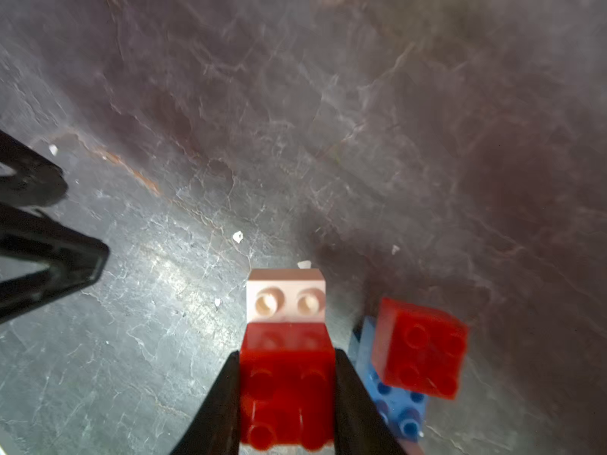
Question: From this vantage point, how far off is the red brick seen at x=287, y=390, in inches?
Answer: About 3.3 in.

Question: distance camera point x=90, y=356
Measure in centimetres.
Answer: About 16.6 cm.

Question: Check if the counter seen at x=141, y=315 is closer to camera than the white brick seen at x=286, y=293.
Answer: No.

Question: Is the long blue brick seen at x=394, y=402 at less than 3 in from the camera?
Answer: No.

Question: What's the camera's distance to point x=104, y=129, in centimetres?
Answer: About 16.5 cm.

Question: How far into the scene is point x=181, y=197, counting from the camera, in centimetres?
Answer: About 16.7 cm.

